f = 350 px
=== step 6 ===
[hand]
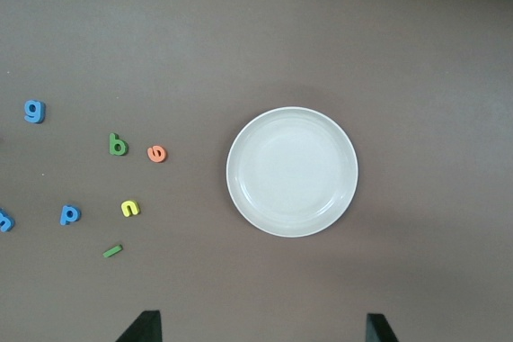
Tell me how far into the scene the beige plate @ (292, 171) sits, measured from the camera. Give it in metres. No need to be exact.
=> approx. 0.54 meters
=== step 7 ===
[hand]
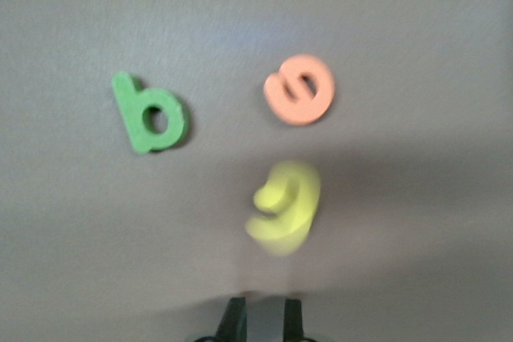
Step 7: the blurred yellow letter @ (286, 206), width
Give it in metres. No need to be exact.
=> approx. 0.03 meters
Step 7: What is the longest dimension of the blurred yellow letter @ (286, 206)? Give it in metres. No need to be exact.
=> approx. 0.04 meters
